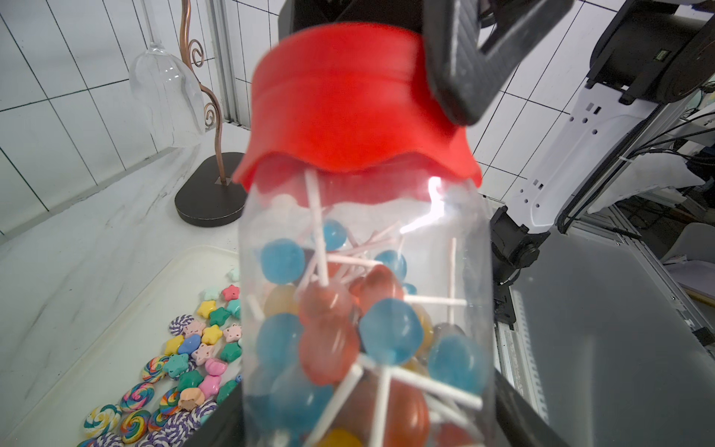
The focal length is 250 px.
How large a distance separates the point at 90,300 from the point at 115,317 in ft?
0.14

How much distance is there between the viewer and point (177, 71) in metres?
0.30

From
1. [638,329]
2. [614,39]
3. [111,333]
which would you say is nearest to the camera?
[614,39]

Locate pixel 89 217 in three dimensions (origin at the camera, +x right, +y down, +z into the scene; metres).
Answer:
(-0.450, -0.011, 0.402)

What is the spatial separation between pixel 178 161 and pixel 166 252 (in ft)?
0.80

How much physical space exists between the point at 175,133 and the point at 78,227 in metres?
0.23

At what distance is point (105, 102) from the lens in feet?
1.47

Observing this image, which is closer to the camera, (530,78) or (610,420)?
(610,420)

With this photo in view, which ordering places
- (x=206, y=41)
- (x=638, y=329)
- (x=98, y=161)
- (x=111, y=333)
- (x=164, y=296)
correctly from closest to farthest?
1. (x=111, y=333)
2. (x=164, y=296)
3. (x=98, y=161)
4. (x=638, y=329)
5. (x=206, y=41)

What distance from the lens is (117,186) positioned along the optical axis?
0.46 m

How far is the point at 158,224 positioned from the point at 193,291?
15.3 cm

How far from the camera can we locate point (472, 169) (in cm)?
6.3

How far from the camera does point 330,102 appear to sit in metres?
0.06

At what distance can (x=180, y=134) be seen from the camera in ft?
1.11

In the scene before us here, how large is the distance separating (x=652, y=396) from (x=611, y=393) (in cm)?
8.3

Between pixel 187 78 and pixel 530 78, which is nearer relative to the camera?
pixel 187 78

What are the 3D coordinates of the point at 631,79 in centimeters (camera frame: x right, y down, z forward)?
(28.0, -14.7, 27.0)

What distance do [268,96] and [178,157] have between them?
25.27 inches

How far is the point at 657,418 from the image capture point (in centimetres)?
38.9

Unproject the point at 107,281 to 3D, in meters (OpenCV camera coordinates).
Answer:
(-0.359, 0.073, 0.342)

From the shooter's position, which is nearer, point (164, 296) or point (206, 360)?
point (206, 360)

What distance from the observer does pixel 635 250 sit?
734mm

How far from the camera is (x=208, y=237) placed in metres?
0.43
